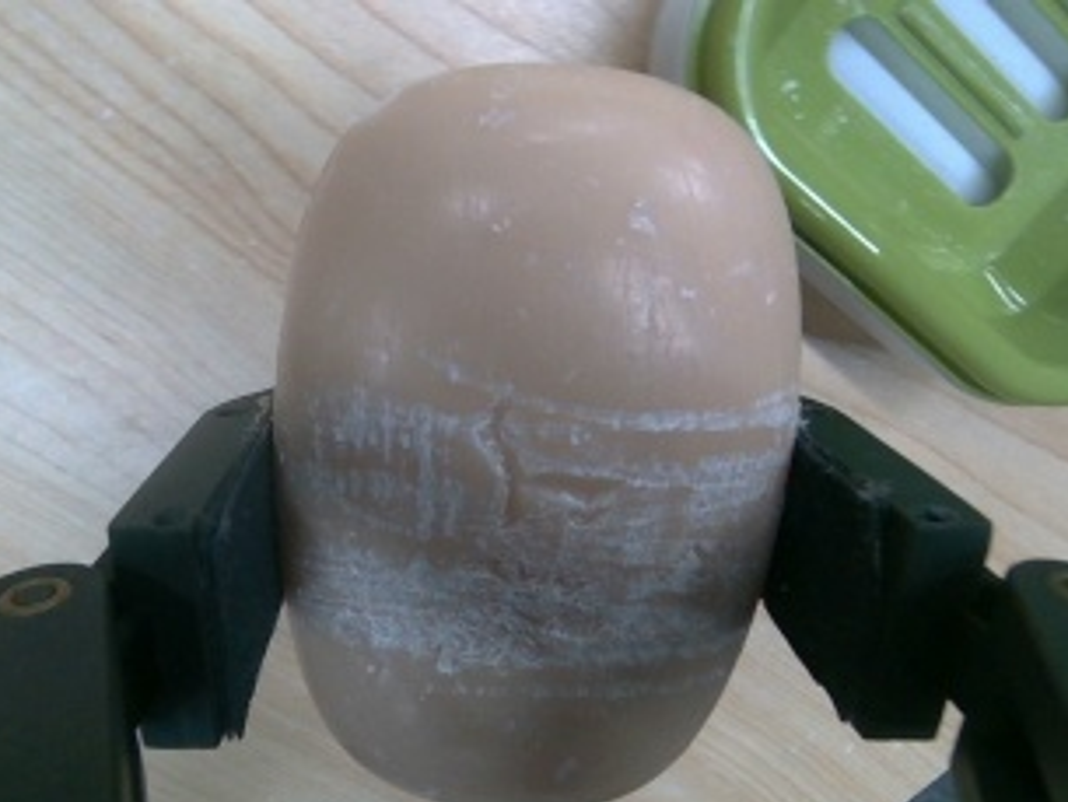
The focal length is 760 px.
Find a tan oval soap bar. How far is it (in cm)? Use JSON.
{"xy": [537, 436], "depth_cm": 7.0}
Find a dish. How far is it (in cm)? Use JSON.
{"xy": [992, 194], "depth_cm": 13.6}
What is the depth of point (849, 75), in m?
0.129
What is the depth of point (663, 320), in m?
0.068
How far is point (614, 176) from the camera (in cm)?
6.6
